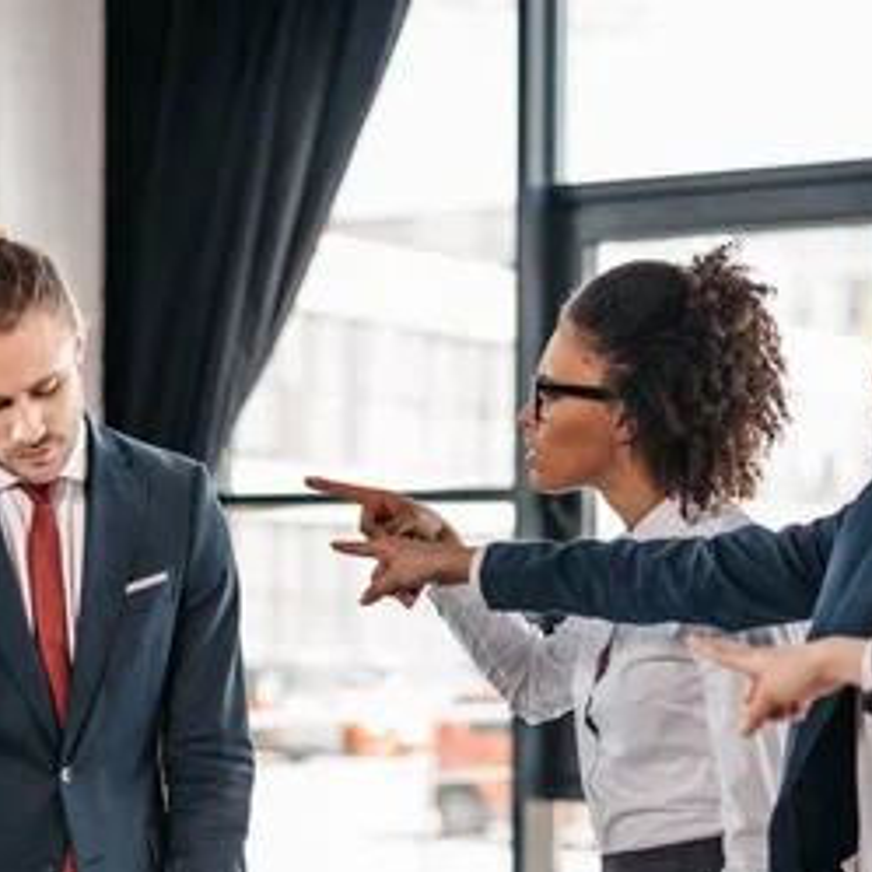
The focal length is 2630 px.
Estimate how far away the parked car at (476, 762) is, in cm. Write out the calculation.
Endpoints: (472, 690), (471, 835)
Physical span ~ 33.7 cm
Apparent span = sqrt((472 - 471)**2 + (835 - 690)**2) = 145 px
Depth = focal length * physical span / apparent span = 2630 * 33.7 / 145 = 611.2 cm
